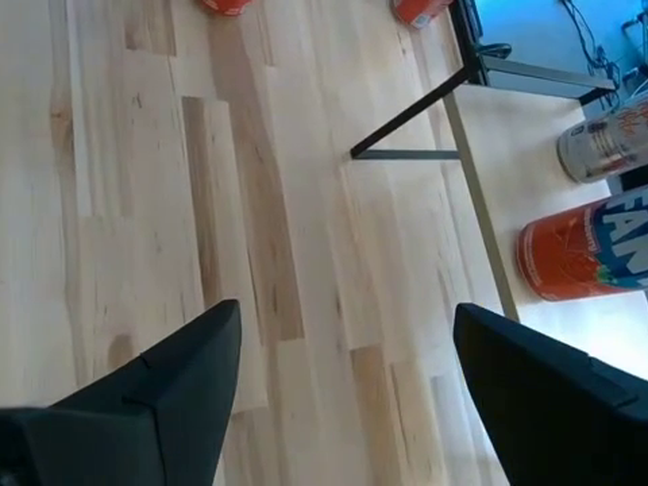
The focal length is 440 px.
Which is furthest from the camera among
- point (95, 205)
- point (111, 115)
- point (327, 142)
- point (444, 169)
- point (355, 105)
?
point (444, 169)

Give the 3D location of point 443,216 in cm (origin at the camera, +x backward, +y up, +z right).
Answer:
(-52.8, 3.2, 14.3)

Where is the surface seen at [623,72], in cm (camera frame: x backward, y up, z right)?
(-292.5, 114.2, 199.8)

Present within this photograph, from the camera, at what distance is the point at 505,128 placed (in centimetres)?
37.9

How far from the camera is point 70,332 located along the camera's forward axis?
306mm

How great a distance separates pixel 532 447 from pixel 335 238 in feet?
1.207

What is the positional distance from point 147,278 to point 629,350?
0.418 metres

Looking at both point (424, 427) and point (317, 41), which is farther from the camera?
point (317, 41)

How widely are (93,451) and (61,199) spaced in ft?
1.092

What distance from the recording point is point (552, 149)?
40.8 cm

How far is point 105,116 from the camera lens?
356 mm

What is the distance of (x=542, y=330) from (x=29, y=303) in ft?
1.222

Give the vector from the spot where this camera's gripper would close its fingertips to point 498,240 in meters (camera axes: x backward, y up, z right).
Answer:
(-0.228, 0.020, 0.125)

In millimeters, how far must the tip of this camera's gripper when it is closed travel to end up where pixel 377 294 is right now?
346

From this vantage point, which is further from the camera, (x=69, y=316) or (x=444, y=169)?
(x=444, y=169)

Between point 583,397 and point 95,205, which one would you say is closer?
point 583,397

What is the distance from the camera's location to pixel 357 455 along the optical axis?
0.394 meters

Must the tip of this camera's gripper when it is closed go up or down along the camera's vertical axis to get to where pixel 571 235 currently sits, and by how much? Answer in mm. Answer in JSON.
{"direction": "up", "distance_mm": 24}

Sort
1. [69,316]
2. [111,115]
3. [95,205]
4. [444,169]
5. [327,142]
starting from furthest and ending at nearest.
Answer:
[444,169], [327,142], [111,115], [95,205], [69,316]

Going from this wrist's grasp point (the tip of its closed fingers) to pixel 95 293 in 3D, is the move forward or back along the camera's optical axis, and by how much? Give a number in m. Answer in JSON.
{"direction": "forward", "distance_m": 0.210}

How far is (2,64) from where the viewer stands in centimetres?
32.6

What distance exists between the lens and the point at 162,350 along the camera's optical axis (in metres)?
0.076

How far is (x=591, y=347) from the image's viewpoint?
36.1 centimetres

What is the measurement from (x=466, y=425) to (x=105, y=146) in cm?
44.2

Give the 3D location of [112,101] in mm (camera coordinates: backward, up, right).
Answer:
(-362, 118, -177)

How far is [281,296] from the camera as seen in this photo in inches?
15.56

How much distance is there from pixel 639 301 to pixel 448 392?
20.2 cm
